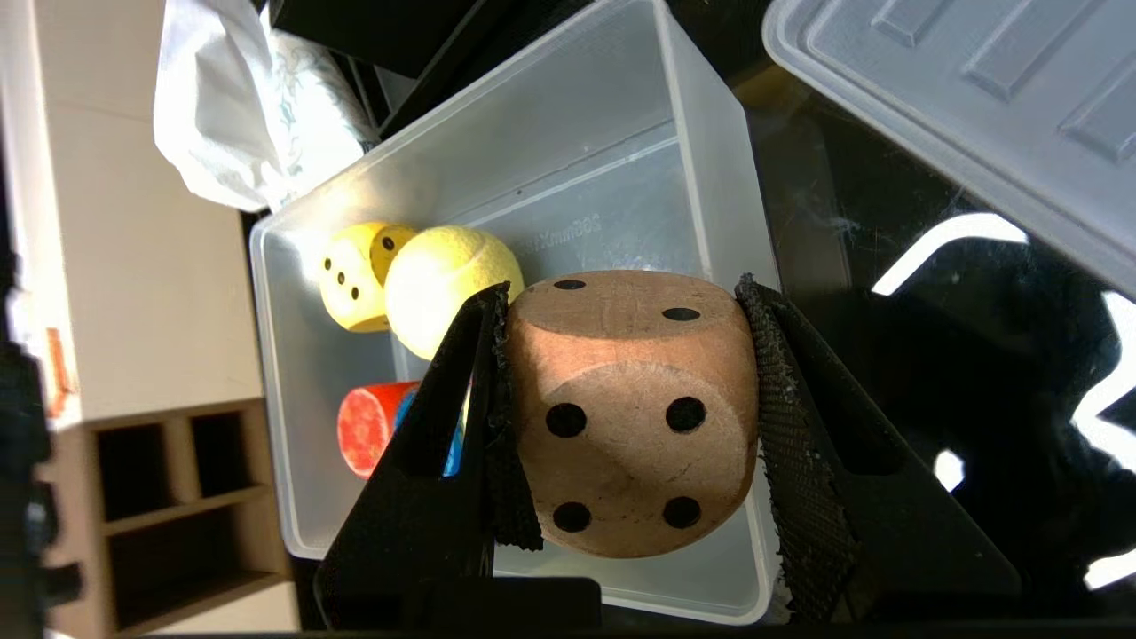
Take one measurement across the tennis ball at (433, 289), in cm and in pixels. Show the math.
Physical size ≈ 6.1 cm
Edges: (389, 321), (500, 241)
Size in pixels = √((500 − 389)² + (321 − 241)²) = 137 px
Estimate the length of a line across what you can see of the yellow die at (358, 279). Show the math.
Physical size ≈ 5.7 cm
Edges: (345, 327), (375, 222)
Size in pixels = √((375 − 345)² + (327 − 222)²) = 109 px
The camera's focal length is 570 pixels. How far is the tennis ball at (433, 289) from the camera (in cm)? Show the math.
Depth = focal length × physical size ÷ size in pixels = 570 × 6.1 ÷ 137 = 25.4 cm
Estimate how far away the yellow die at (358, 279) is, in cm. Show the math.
Depth = focal length × physical size ÷ size in pixels = 570 × 5.7 ÷ 109 = 29.8 cm
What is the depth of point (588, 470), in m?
0.091
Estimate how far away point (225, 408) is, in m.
1.094
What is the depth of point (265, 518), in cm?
112.2
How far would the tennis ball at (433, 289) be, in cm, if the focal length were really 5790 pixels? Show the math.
Depth = focal length × physical size ÷ size in pixels = 5790 × 6.1 ÷ 137 = 257.8 cm
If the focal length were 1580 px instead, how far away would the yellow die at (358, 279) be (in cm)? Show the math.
Depth = focal length × physical size ÷ size in pixels = 1580 × 5.7 ÷ 109 = 82.6 cm
